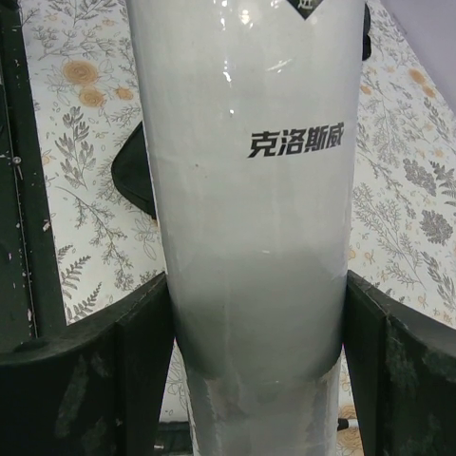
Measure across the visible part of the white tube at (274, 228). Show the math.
Physical span ≈ 5.3 cm
Opposite edges: (161, 228), (349, 228)
Span in the image = 349 - 161 = 188 px
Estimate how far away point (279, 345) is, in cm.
10.6
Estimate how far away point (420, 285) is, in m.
0.485
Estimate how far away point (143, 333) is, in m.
0.104
